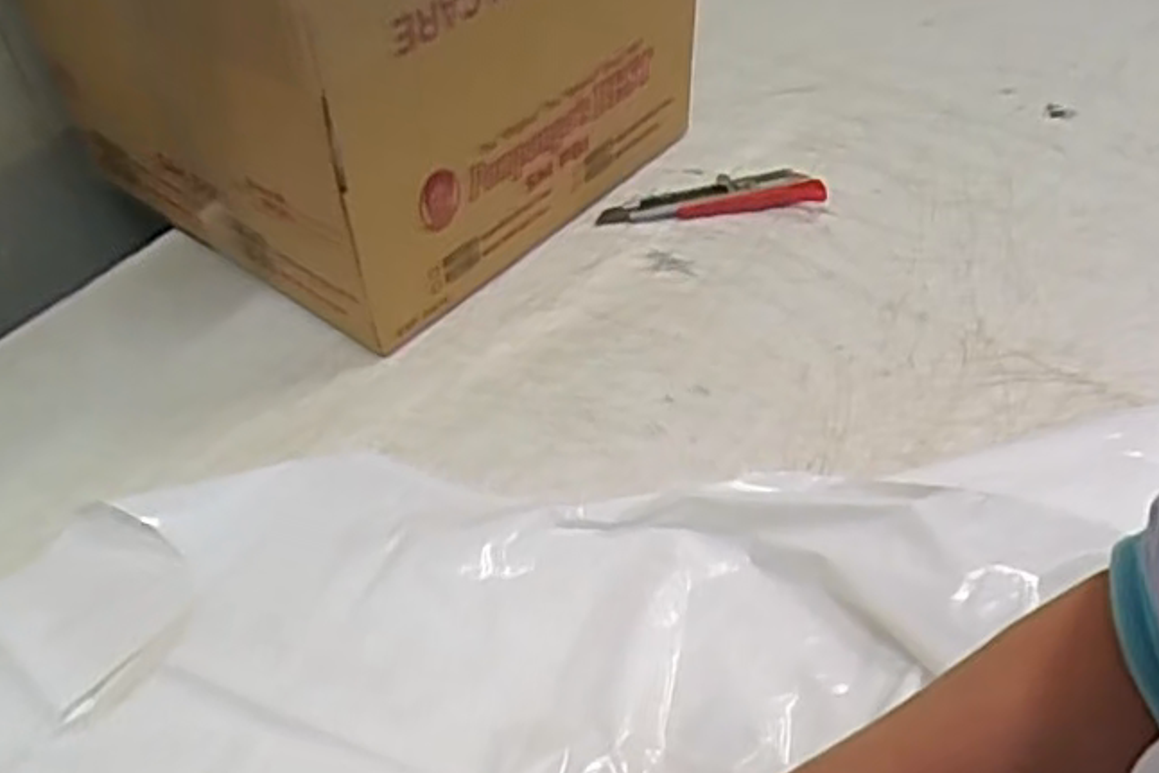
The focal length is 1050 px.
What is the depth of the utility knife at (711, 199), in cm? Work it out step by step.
Edge pixels: (597, 216), (827, 187)
Actual span across the view ≈ 18.0 cm
Span in pixels = √((827 − 597)² + (216 − 187)²) = 232 px
Distance = focal length × actual span ÷ span in pixels = 1050 × 18.0 ÷ 232 = 81.5 cm
